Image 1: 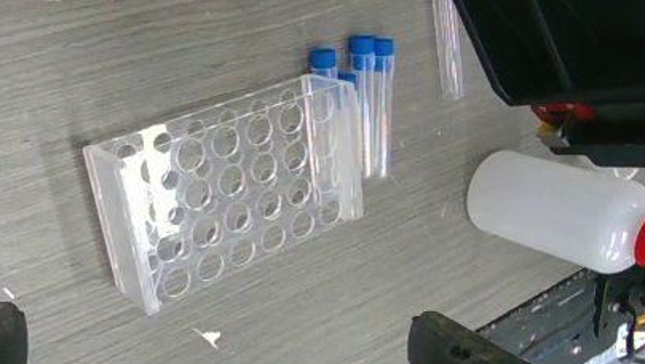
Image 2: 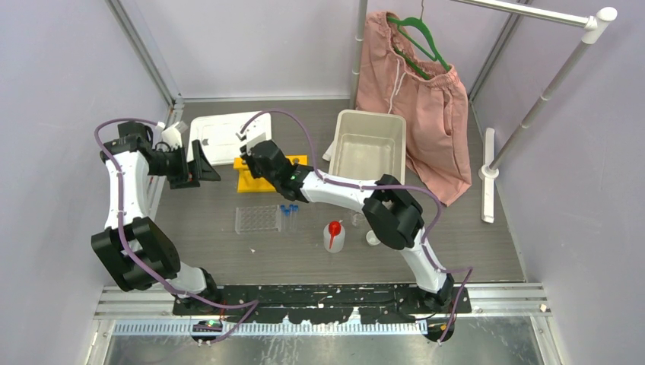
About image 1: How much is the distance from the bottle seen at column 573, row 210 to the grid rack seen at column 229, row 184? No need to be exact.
approximately 22cm
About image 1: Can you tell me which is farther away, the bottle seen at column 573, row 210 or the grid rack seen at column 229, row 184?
the bottle
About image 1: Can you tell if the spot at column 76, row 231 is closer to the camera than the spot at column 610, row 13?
no
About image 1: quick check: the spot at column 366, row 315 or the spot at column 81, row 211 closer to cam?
the spot at column 81, row 211
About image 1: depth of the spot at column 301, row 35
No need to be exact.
approximately 37cm
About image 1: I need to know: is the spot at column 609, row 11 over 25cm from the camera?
no
